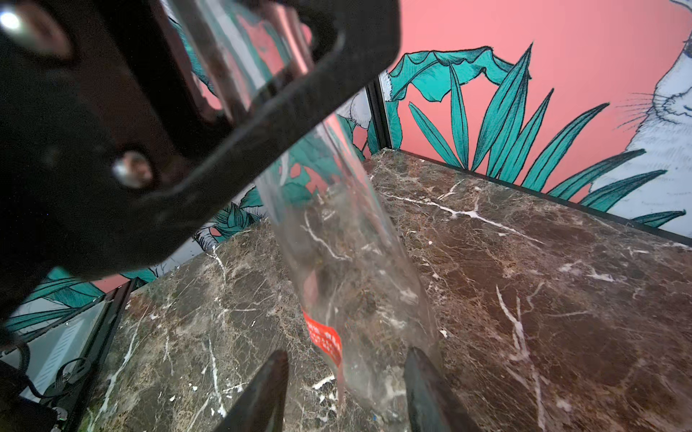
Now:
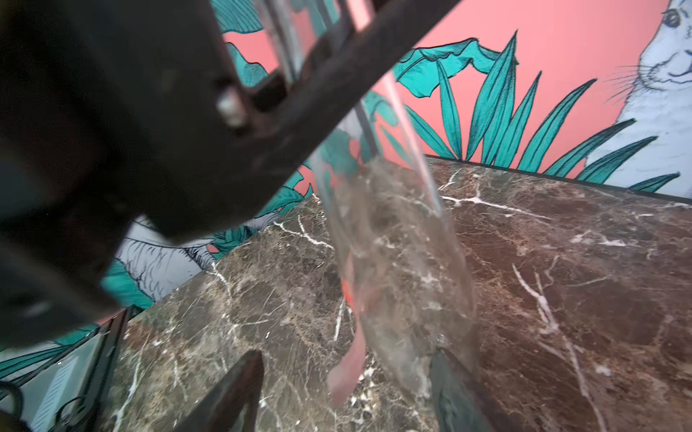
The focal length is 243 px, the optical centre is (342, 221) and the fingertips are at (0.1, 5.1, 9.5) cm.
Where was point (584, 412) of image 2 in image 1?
out of view
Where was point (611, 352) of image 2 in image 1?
[576, 388]
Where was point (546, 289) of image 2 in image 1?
[525, 315]
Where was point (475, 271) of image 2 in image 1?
[458, 288]
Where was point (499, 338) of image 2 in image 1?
[469, 358]
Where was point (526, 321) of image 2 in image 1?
[498, 345]
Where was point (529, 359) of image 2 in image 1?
[494, 383]
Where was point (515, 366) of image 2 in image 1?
[479, 388]
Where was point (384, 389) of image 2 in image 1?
[351, 392]
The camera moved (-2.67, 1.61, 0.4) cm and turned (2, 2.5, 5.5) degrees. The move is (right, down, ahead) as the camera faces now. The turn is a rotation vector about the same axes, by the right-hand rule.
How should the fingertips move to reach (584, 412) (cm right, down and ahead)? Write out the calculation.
In image 1: out of view, so can't triangulate
Estimated depth ≈ 18.2 cm
Right of the camera ≈ 18.3 cm
Down from the camera ≈ 13.4 cm
Offset = (right, down, depth) - fingertips = (18.3, 13.4, 18.2) - (0.1, 5.1, 9.5) = (18.2, 8.3, 8.7) cm
Is that point where the fingertips would close? no
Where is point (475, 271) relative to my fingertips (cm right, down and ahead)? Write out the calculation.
In image 1: (458, 288)
Lens distortion: small
With the camera's turn undone = (458, 288) rotated by (-2, -2.5, -5.5) degrees = (452, 285)
Disparity in x = 452 - 475 = -23 px
Pixels from centre = 452 - 342 = 110 px
Depth = (focal length * move right - pixels from centre * move ahead) / disparity = (243 * (-2.67) - 110 * 0.4) / (-23) = (-648.81 - 44) / (-23) = -692.81 / (-23) = 30.1 cm
Right of the camera ≈ 16.5 cm
Down from the camera ≈ 5.8 cm
Offset = (right, down, depth) - fingertips = (16.5, 5.8, 30.1) - (0.1, 5.1, 9.5) = (16.4, 0.7, 20.6) cm
Is that point where the fingertips would close? no
